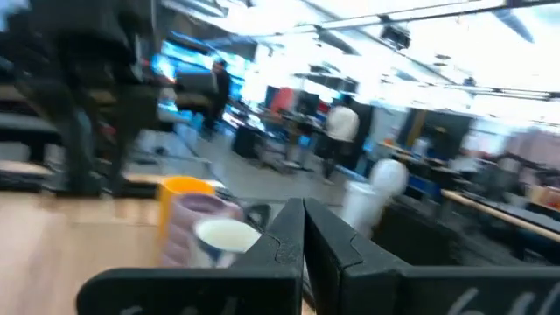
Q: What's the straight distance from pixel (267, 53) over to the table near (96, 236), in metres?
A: 5.3
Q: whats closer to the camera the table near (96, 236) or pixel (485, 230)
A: table near (96, 236)
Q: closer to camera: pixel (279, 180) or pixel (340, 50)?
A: pixel (279, 180)
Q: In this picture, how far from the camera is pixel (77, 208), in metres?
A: 0.6
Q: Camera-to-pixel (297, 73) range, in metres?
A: 5.2
